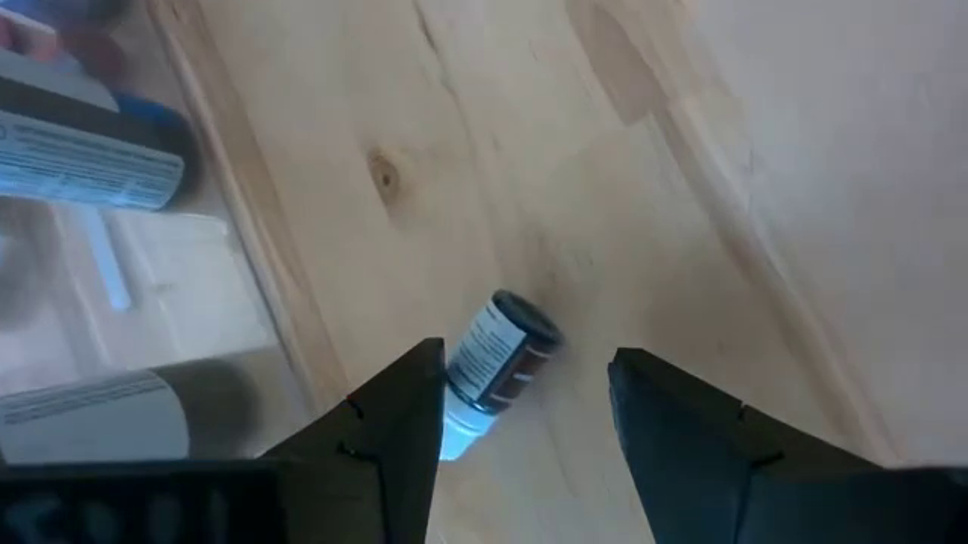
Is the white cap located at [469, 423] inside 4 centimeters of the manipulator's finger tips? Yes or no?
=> yes
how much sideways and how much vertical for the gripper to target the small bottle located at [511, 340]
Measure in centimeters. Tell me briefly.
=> 0.5 centimeters to the left and 0.7 centimeters up, then it's aligned.
